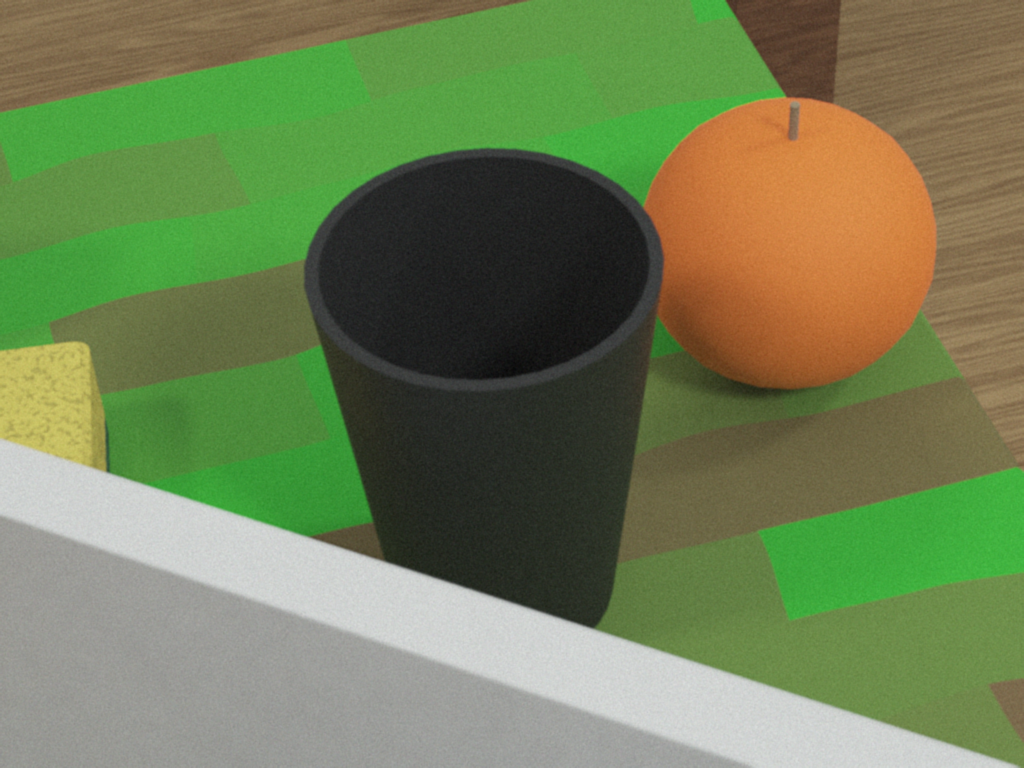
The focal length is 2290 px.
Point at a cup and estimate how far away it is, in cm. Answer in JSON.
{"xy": [488, 309], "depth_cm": 52.3}
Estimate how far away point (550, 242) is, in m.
0.508
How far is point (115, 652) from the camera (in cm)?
35.1
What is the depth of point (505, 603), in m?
0.322
